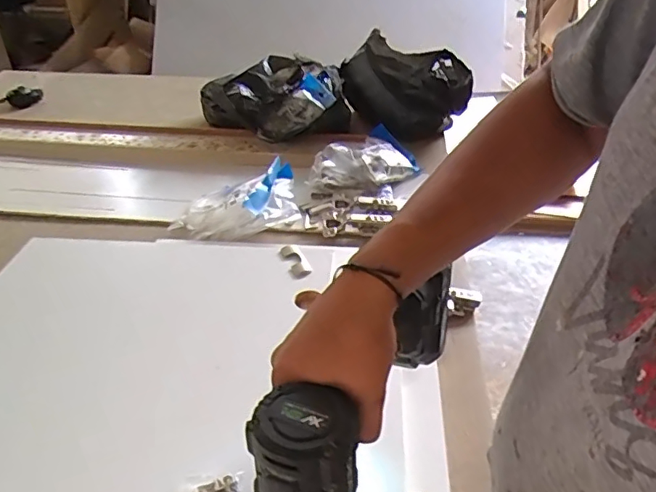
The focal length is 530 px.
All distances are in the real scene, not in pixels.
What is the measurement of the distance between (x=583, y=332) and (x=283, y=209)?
2.122 ft

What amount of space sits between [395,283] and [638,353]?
16.3cm

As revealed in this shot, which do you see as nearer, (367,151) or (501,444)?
(501,444)

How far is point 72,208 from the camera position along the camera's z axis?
36.80 inches

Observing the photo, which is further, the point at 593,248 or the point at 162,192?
the point at 162,192

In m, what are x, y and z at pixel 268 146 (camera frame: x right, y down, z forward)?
(-0.121, -0.203, 1.092)

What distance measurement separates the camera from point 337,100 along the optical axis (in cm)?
107.4

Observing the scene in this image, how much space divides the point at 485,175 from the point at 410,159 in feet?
2.290

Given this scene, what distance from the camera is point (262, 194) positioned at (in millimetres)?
839

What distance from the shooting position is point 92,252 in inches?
28.63

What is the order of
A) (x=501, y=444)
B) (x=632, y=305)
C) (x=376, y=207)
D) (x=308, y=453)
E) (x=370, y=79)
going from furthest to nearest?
(x=370, y=79)
(x=376, y=207)
(x=501, y=444)
(x=308, y=453)
(x=632, y=305)

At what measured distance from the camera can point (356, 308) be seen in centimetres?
34.3

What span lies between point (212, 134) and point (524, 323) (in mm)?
1283

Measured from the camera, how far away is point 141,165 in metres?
1.065

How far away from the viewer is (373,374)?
343 mm

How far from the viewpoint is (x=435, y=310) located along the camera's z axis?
0.442 meters

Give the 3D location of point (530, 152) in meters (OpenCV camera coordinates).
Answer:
(0.143, -0.066, 0.372)

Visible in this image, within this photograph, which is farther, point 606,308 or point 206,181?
point 206,181

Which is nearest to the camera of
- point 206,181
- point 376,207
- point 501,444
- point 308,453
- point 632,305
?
point 632,305

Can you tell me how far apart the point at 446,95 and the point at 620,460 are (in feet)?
3.363

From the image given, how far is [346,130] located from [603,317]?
0.946 metres

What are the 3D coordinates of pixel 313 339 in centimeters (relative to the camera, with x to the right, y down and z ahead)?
(-0.9, 6.1, 34.8)

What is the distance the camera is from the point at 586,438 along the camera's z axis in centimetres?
23.1
